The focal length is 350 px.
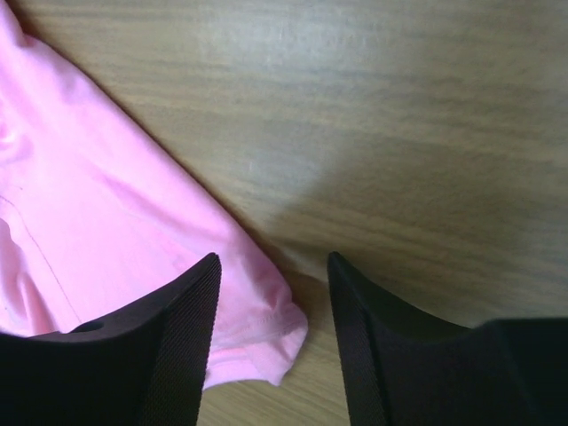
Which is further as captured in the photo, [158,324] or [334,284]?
[334,284]

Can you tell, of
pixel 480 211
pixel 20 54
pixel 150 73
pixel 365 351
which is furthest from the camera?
pixel 20 54

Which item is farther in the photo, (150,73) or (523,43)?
(150,73)

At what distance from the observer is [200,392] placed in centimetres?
11.5

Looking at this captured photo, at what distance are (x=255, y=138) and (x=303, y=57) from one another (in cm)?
3.7

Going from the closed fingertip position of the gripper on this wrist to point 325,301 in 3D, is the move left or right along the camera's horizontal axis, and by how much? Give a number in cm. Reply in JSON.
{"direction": "right", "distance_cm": 2.3}

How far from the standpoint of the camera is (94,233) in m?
0.23

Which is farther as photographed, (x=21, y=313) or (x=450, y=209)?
(x=21, y=313)

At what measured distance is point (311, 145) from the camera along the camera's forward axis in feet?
0.45

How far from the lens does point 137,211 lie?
7.73 inches

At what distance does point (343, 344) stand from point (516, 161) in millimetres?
79

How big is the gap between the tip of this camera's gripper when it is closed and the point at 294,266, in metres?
0.01

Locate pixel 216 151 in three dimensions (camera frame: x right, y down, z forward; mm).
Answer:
(-31, -29, 158)

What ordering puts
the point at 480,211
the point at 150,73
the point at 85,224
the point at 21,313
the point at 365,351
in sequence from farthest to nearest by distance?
the point at 21,313 → the point at 85,224 → the point at 150,73 → the point at 480,211 → the point at 365,351

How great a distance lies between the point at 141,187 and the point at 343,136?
4.58 inches

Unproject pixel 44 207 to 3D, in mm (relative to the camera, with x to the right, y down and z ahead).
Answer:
(-168, -6, 242)

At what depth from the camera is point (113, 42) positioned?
16.3 centimetres

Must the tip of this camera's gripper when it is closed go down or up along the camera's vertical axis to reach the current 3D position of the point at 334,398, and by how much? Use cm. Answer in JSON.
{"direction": "down", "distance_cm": 7.5}

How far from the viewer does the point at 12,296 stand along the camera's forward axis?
29.7 cm

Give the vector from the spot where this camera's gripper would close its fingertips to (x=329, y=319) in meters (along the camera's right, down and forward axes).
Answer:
(0.026, 0.029, 0.014)

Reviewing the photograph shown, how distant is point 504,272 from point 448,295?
2.1cm

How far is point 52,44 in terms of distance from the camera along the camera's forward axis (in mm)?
182

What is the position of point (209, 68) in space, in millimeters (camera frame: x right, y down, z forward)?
(-31, -61, 144)

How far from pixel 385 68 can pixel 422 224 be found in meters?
0.06

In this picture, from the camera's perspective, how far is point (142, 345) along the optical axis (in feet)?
0.23

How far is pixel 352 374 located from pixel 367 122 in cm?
8.2

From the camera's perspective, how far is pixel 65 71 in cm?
18.2
